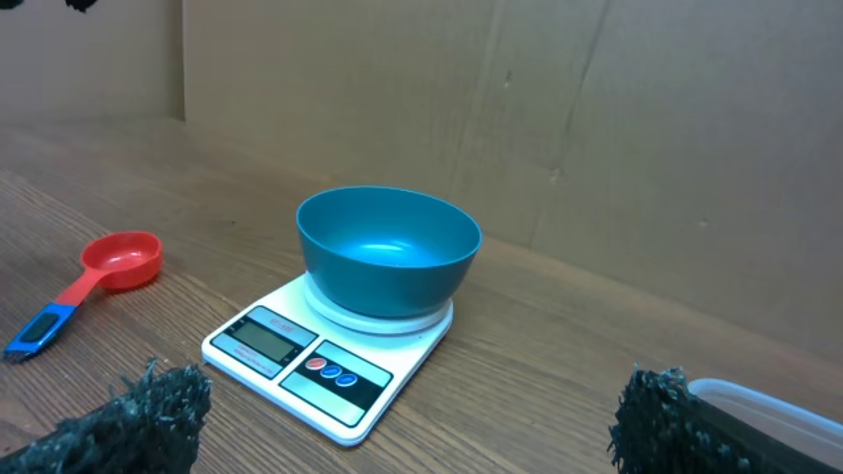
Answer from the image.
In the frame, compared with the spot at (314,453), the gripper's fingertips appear higher.
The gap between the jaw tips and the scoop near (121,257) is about 43 centimeters.
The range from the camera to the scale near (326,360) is 33 centimeters.
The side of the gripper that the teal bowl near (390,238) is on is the left.
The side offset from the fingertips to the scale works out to 7 centimeters to the left.
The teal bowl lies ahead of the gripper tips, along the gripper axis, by 35 centimeters.
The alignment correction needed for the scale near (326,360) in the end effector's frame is 7 centimeters to the left and 16 centimeters down.
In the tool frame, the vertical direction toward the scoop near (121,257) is down.
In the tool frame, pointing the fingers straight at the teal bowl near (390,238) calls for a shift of 3 centimeters to the left and 13 centimeters down.
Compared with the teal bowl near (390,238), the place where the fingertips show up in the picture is lower.
